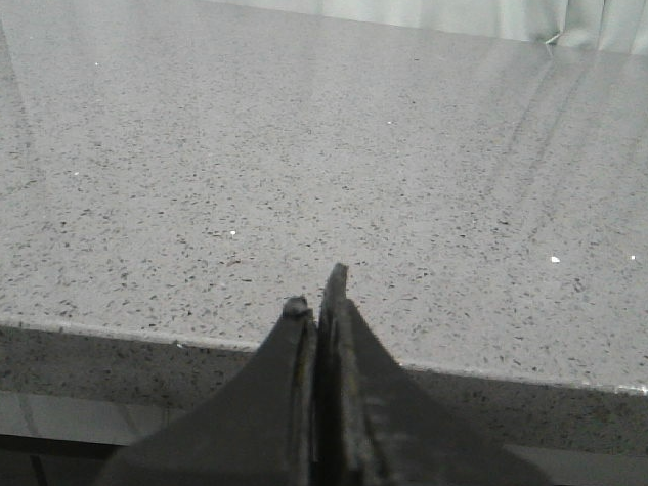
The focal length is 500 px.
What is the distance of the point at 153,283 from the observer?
0.21 metres

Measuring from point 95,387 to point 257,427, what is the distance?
0.15 meters

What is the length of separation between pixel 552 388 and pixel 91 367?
168 mm

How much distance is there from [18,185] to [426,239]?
20.9 cm

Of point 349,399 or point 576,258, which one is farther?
point 576,258

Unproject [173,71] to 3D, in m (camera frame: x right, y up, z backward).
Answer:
(-0.131, 0.150, -0.435)

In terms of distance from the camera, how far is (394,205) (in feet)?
0.92

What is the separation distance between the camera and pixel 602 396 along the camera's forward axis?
0.615 feet

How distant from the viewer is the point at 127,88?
0.39 meters

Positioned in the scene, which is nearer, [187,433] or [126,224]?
[187,433]

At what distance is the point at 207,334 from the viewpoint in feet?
0.61

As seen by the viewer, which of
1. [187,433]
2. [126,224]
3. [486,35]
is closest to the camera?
[187,433]

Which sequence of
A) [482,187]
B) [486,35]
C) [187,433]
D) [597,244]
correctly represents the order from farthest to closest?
[486,35] → [482,187] → [597,244] → [187,433]

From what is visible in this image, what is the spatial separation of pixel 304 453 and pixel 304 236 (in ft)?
0.58

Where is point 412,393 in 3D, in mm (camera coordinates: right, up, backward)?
(13, -22, -76)

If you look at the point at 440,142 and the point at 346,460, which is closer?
the point at 346,460

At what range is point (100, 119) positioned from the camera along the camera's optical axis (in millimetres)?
335

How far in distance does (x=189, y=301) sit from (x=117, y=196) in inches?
3.58

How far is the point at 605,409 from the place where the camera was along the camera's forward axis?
0.19m

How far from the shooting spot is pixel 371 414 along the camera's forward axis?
6.8cm

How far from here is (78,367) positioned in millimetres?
188

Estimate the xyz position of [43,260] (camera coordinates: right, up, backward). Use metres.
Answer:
(-0.117, -0.007, -0.212)

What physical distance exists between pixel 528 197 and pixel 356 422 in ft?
0.89
